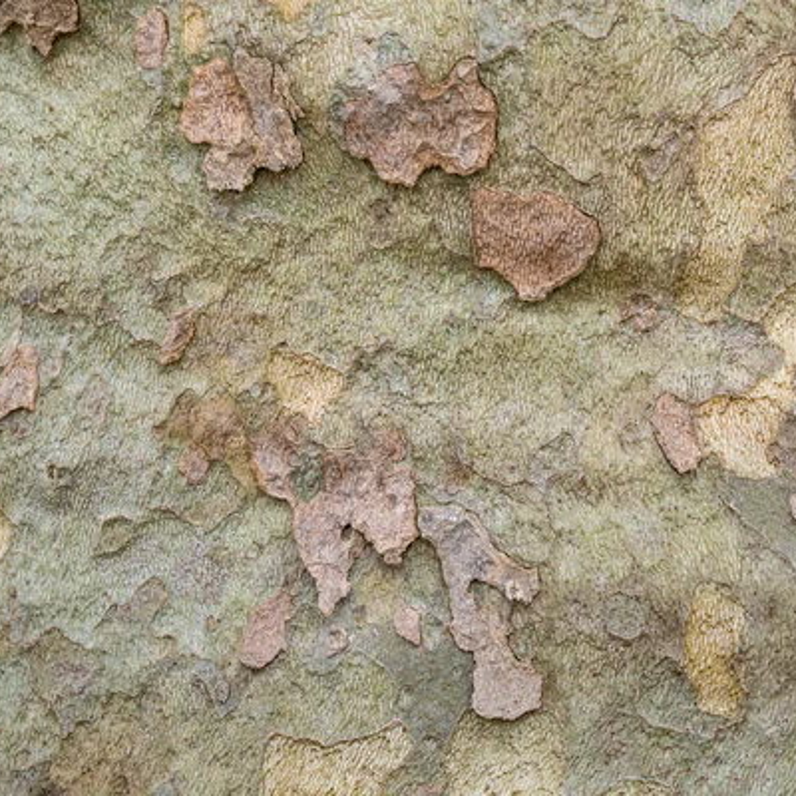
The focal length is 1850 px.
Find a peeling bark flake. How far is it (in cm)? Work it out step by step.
Pixel: (478, 619)
Opposite edges: (452, 506), (516, 717)
Size in pixels = sqrt((516 - 452)^2 + (717 - 506)^2) = 220 px
True size: about 6.8 cm
Depth = focal length * true size / size in pixels = 1850 * 6.8 / 220 = 57.2 cm
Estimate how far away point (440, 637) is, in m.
0.57
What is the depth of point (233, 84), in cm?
56.8
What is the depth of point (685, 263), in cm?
58.4
